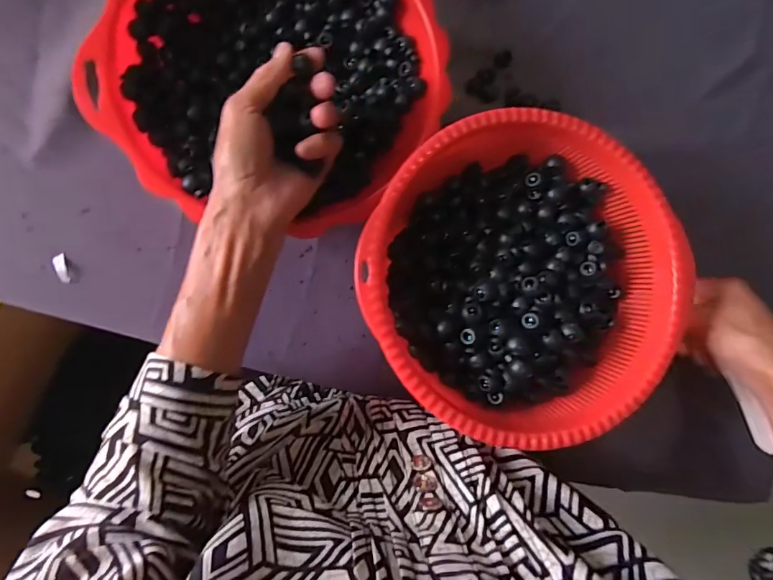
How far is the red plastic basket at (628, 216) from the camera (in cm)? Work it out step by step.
Edges: (354, 277), (696, 277)
Physical size ≈ 26.5 cm
Size in the image = 696 − 354 = 342 px
Focal length ≈ 460 px
Distance from the camera = focal length × physical size ÷ size in the image = 460 × 26.5 ÷ 342 = 35.6 cm
